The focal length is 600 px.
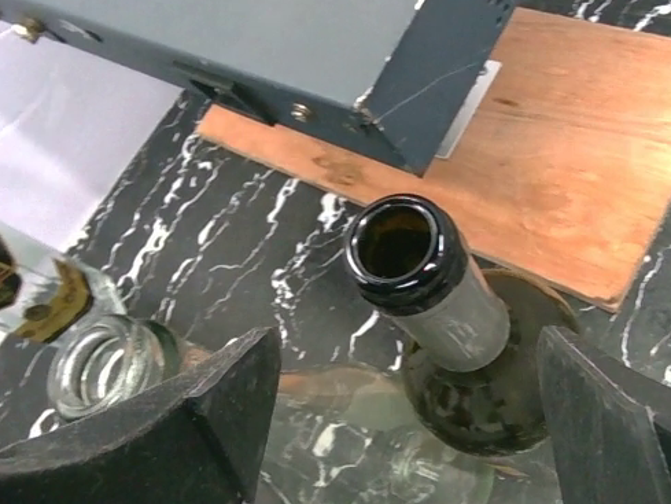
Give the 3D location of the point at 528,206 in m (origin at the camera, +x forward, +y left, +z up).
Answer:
(0.430, -0.144, 0.034)

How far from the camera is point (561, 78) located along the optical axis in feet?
1.512

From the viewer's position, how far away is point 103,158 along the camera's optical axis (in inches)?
26.45

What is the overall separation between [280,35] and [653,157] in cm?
33.9

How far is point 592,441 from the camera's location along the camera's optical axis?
0.322 feet

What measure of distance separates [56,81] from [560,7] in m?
0.488

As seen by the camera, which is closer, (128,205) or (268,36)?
(268,36)

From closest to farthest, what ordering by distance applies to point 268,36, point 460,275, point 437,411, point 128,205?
point 460,275, point 268,36, point 437,411, point 128,205

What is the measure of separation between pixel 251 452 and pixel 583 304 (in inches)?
13.00

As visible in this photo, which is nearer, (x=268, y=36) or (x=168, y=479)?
(x=168, y=479)

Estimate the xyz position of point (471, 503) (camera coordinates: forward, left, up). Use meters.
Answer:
(0.332, -0.078, -0.145)

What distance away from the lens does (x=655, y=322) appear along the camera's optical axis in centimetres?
36.9

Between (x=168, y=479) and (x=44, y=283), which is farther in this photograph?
(x=44, y=283)

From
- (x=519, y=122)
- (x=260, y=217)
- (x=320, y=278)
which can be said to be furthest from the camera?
(x=260, y=217)

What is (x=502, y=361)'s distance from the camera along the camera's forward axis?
0.619ft

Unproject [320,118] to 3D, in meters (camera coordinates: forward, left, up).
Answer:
(0.171, 0.004, 0.038)

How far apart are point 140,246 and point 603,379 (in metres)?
0.558

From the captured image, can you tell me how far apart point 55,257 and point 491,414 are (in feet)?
1.449

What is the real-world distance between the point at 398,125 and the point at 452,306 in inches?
2.06

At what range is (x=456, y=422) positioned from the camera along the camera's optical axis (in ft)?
0.706

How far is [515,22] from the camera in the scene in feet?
1.653

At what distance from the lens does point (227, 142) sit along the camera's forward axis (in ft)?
1.959

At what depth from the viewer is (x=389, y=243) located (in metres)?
0.145
